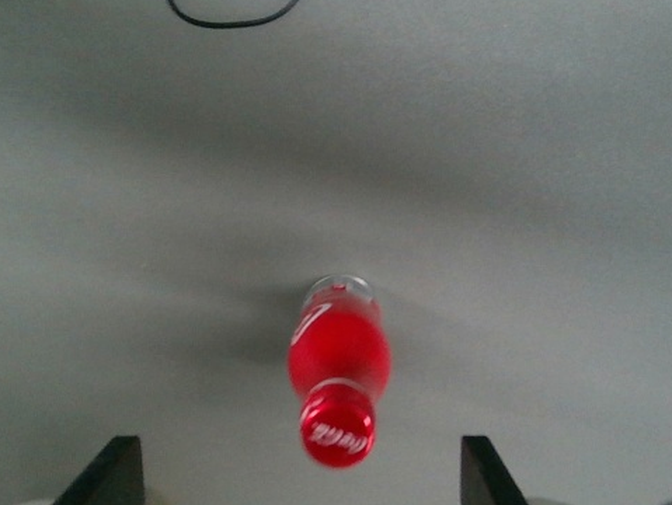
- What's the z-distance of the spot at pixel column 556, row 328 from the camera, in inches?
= 14.7
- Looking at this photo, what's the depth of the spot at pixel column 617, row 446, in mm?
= 386
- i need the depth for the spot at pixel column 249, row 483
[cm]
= 38.9
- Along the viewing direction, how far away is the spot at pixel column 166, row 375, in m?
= 0.378
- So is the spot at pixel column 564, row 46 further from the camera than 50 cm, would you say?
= No.
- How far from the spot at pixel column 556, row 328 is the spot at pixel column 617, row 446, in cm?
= 10.1
